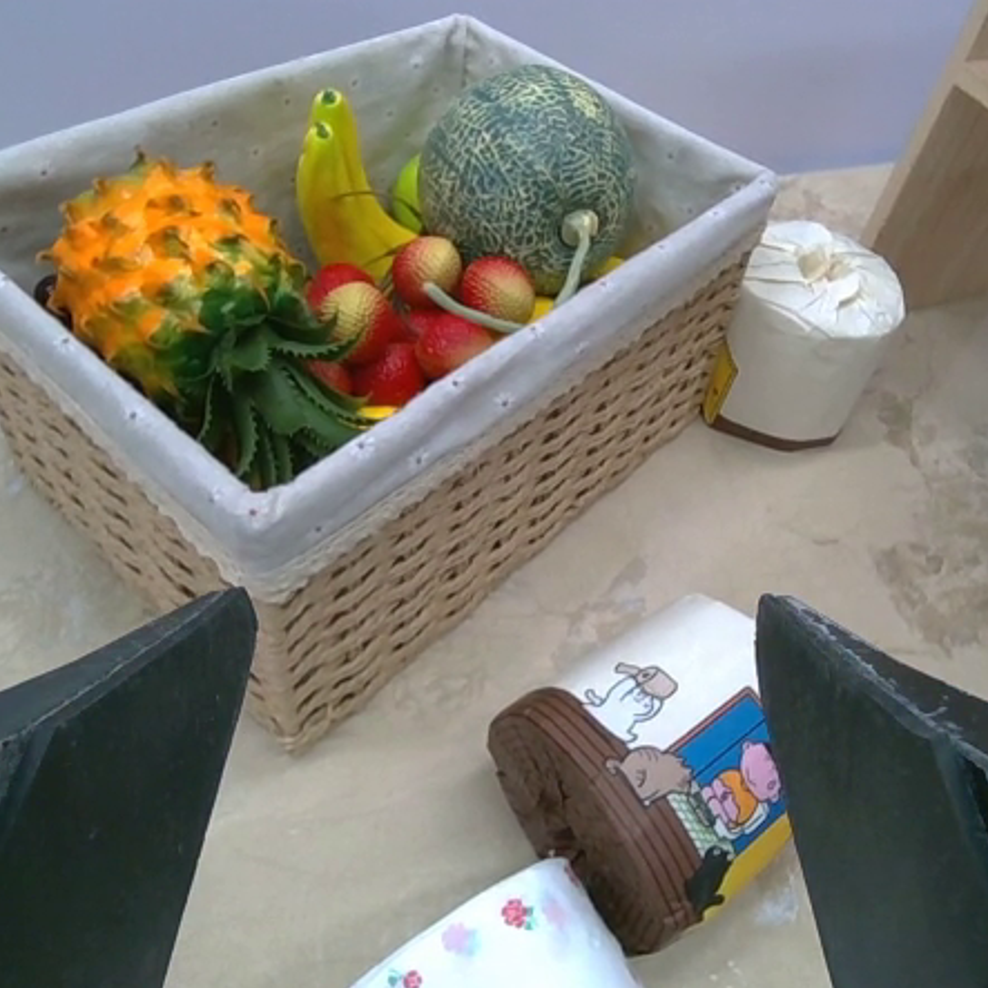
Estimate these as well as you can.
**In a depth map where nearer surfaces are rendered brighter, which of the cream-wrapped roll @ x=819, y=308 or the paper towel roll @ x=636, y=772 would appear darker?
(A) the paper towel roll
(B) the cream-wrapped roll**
B

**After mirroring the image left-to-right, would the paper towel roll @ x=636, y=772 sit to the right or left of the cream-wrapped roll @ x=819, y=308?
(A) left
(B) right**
B

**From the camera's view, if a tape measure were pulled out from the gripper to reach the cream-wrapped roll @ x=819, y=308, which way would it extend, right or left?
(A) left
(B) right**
B

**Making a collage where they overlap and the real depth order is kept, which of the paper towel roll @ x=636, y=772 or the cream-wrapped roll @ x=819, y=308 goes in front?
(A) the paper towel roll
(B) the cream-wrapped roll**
A

